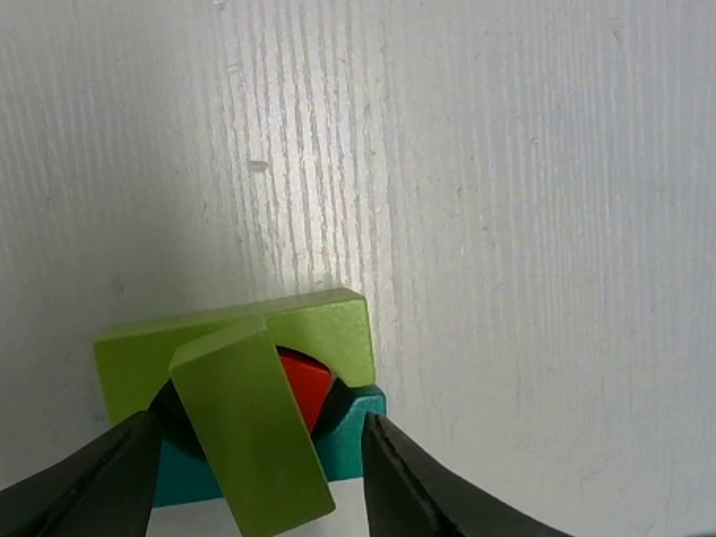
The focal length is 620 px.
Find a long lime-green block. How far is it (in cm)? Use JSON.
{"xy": [231, 383], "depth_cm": 14.7}
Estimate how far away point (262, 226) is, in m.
0.187
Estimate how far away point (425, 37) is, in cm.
18.0
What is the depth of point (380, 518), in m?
0.120
